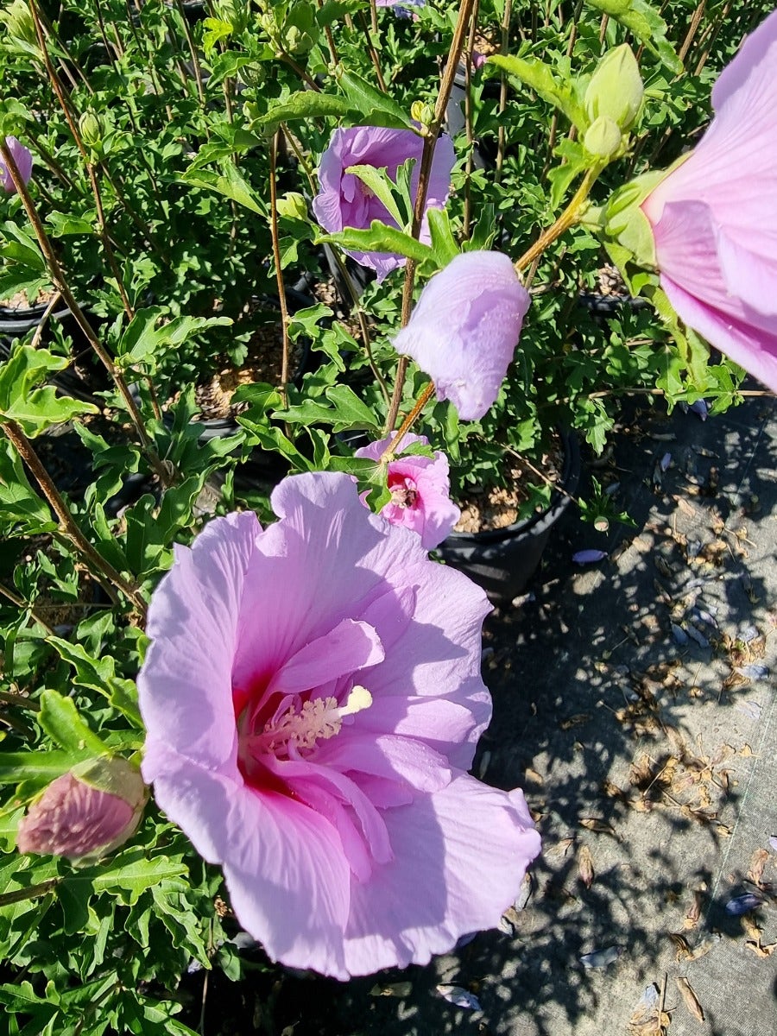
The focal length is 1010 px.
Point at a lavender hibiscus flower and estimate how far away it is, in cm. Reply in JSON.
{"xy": [328, 734], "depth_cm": 23.9}
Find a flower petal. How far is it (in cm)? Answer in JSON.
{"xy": [198, 642], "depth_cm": 20.5}
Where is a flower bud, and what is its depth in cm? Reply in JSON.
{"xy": [85, 811], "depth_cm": 21.6}
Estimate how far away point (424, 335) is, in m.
0.218
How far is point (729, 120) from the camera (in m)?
0.194
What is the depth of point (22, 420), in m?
0.250
